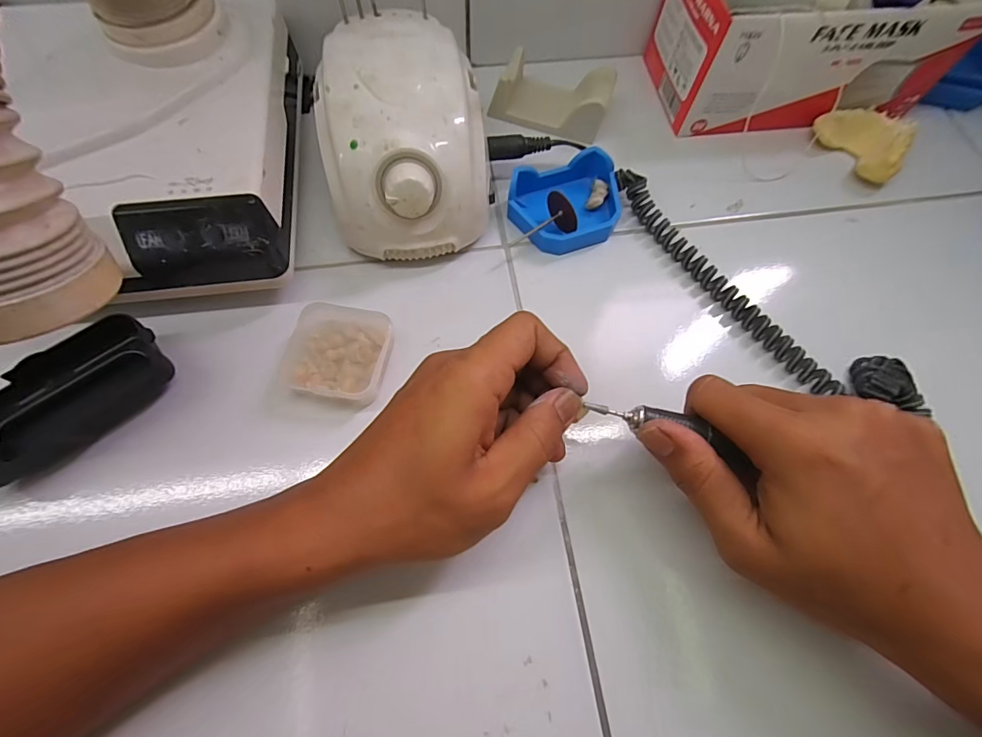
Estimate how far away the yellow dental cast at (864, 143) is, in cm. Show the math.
Opposite edges: (814, 120), (904, 160)
Actual span ≈ 7.6 cm
Span in pixels = √((904 - 814)² + (160 - 120)²) = 98 px
Focal length ≈ 440 px
Distance = focal length · actual span / span in pixels = 440 · 7.6 / 98 = 34.1 cm
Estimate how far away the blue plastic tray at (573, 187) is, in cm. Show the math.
Opposite edges: (507, 218), (618, 187)
Actual span ≈ 8.0 cm
Span in pixels = √((618 - 507)² + (218 - 187)²) = 115 px
Distance = focal length · actual span / span in pixels = 440 · 8.0 / 115 = 30.6 cm
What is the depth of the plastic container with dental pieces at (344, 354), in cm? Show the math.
Opposite edges: (288, 340), (387, 363)
Actual span ≈ 6.1 cm
Span in pixels = √((387 - 288)² + (363 - 340)²) = 102 px
Distance = focal length · actual span / span in pixels = 440 · 6.1 / 102 = 26.3 cm
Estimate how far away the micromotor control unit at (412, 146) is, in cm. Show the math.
Opposite edges: (374, 0), (413, 260)
Actual span ≈ 17.1 cm
Span in pixels = √((413 - 374)² + (260 - 0)²) = 263 px
Distance = focal length · actual span / span in pixels = 440 · 17.1 / 263 = 28.6 cm
